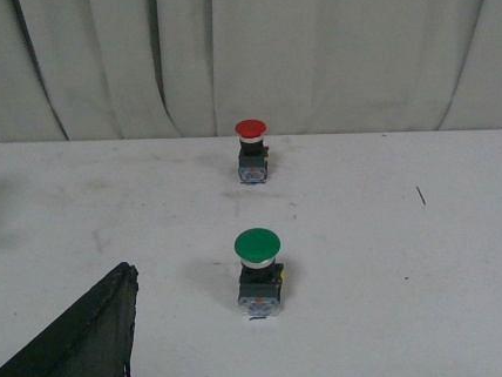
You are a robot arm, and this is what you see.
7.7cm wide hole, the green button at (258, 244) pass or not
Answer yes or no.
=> Yes.
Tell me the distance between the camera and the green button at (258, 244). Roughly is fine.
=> 39cm.
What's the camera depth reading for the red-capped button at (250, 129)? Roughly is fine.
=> 57cm.
